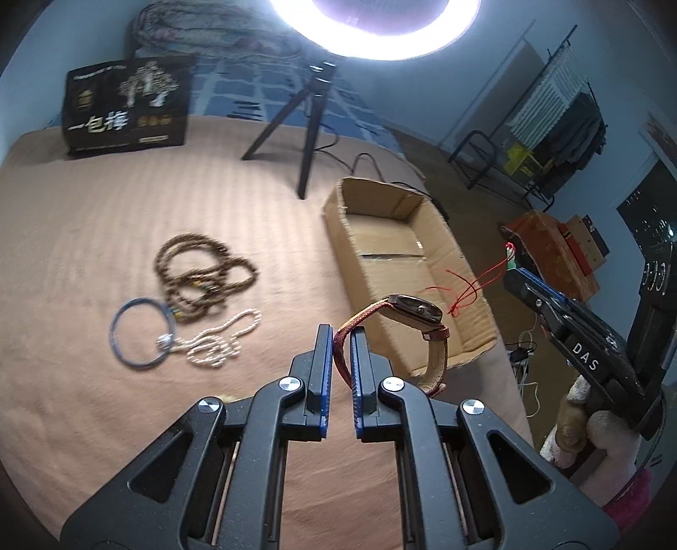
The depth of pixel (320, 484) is 17 cm.
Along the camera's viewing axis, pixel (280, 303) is 27 cm out.
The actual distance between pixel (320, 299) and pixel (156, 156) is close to 34 cm.
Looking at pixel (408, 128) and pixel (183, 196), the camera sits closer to pixel (183, 196).
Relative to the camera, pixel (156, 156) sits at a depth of 30 cm.
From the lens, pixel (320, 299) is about 29 cm away.
